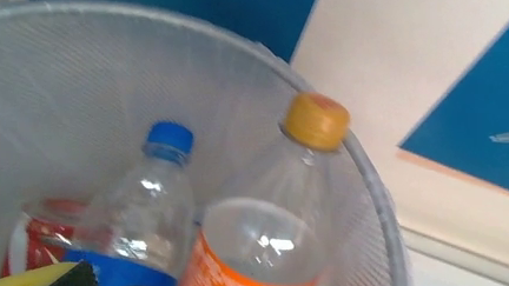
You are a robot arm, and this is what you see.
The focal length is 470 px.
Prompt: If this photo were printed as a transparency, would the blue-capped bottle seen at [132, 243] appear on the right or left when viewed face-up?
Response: Left

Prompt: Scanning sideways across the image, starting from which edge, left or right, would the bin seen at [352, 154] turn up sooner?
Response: Right

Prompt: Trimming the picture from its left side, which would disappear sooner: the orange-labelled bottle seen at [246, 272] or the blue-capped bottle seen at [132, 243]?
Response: The blue-capped bottle

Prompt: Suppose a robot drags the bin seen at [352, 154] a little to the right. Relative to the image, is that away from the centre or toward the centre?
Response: Away from the centre

